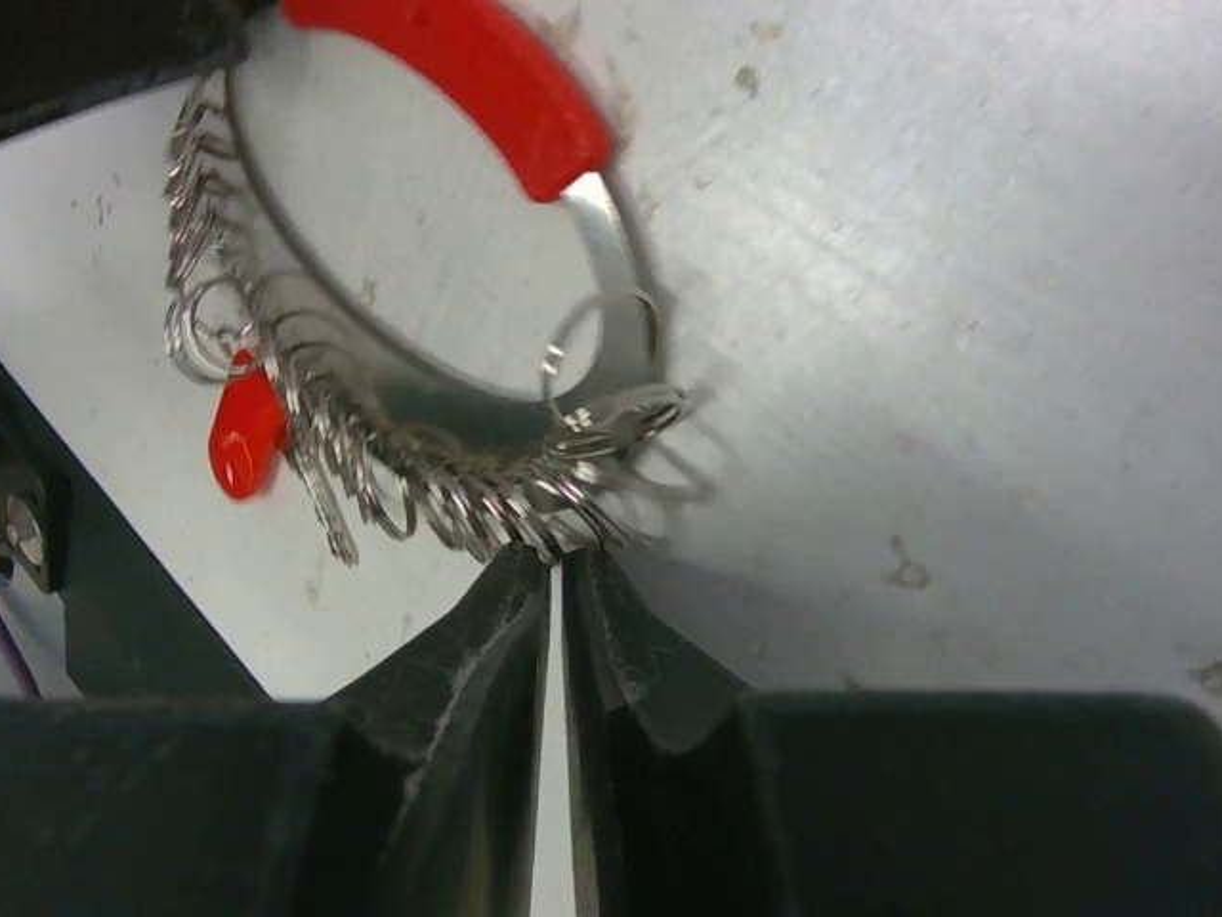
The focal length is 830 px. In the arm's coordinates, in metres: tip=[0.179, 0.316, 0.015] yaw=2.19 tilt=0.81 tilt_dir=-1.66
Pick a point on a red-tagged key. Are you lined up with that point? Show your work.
Red-tagged key: at (251, 425)
Spot straight below the gripper: (566, 549)
Gap right in the image ≈ -0.099 m
Gap up in the image ≈ 0.002 m
Image right, in the arm's axes = (cos(yaw), sin(yaw)) = (cos(2.19), sin(2.19)) = (-0.580, 0.814)
Image up, in the arm's axes = (-sin(yaw), cos(yaw)) = (-0.814, -0.580)
Move = gap right · image right + gap up · image up = -0.099 · (-0.580, 0.814) + 0.002 · (-0.814, -0.580) = (0.056, -0.082) m
New position = tip + move = (0.179, 0.316) + (0.056, -0.082) = (0.235, 0.234) m
Length of the move = √(0.056² + (-0.082)²) = 0.099 m
Lined up (within 0.02 m)? 0.099 ≥ 0.02, so no
